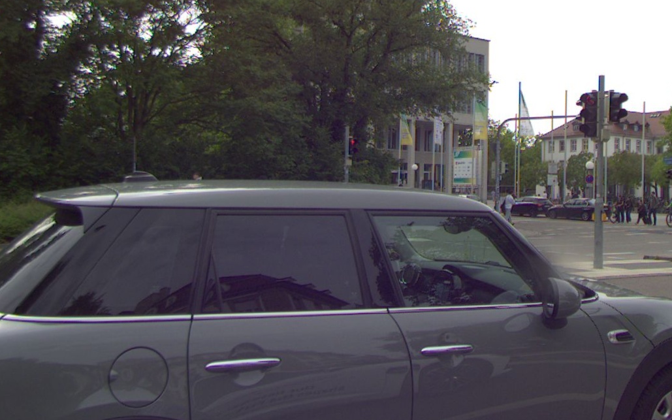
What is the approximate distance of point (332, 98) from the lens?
35524mm

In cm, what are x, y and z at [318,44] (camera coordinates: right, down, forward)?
(-78, -749, 3018)

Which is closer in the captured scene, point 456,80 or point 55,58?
point 55,58

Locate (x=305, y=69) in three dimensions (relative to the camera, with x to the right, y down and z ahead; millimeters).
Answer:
(-1543, -6984, 33171)

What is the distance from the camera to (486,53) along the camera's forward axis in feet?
249

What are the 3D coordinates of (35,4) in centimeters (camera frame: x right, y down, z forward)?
(-1070, -706, 2357)

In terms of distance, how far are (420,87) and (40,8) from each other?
18.8 m

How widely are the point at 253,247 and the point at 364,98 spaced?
29690 mm

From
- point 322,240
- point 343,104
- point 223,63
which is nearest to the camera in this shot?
point 322,240

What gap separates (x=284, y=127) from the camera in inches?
1092

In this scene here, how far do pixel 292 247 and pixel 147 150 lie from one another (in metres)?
22.9

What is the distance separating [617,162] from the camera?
6385cm

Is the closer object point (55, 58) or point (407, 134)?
point (55, 58)

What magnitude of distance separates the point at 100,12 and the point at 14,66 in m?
4.43

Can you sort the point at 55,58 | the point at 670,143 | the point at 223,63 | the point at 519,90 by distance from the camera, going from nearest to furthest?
the point at 55,58 → the point at 223,63 → the point at 670,143 → the point at 519,90

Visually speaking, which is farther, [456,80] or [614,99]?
[456,80]

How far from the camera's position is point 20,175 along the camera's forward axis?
2308 cm

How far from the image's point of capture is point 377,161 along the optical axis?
34944 mm

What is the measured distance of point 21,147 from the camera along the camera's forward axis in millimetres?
23902

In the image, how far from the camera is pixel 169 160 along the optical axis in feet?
85.2

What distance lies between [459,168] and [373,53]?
965 inches

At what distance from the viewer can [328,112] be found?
34896mm

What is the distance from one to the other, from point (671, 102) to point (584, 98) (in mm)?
37632
